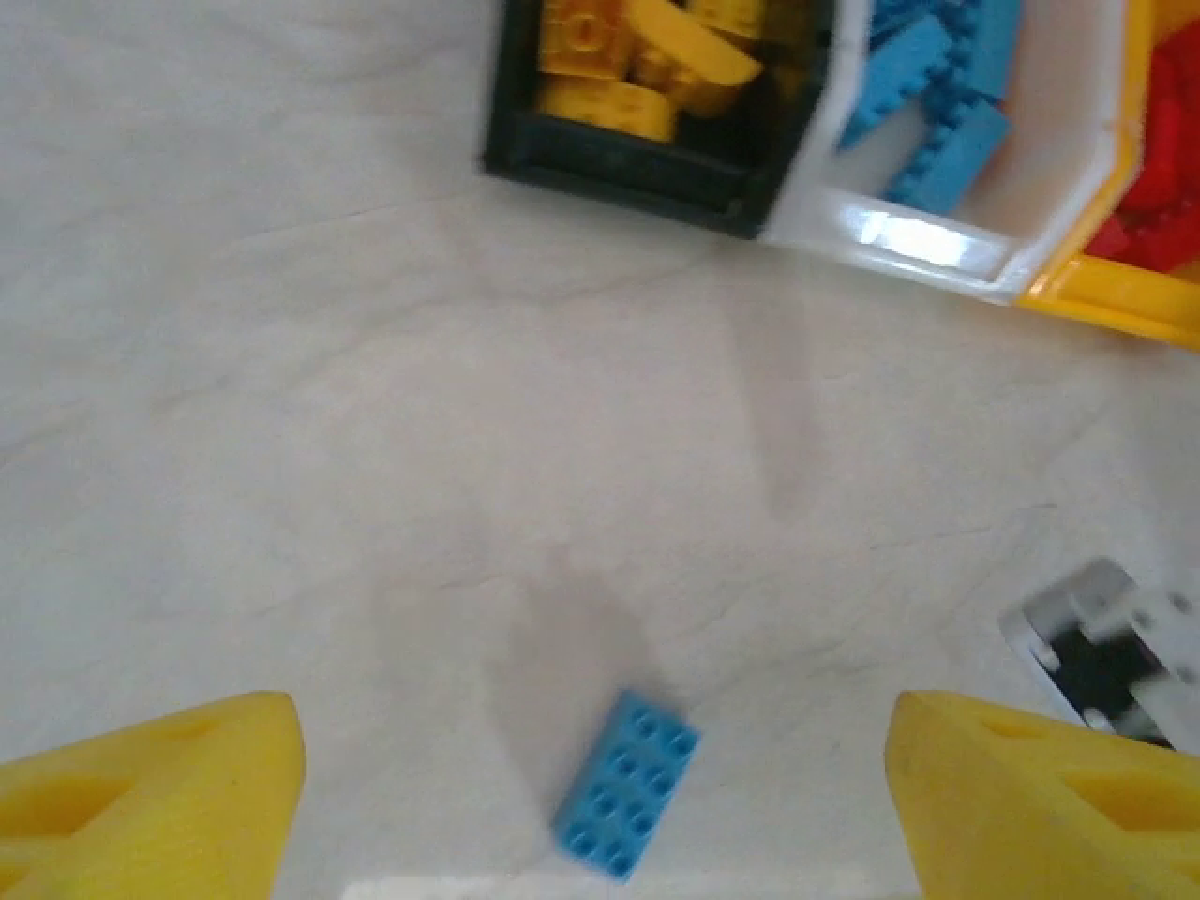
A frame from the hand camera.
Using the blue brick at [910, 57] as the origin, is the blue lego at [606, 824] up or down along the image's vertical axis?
down
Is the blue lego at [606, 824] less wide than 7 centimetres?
yes
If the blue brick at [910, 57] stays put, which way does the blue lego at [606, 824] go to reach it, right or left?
right
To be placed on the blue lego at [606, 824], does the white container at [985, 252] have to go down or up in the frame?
down
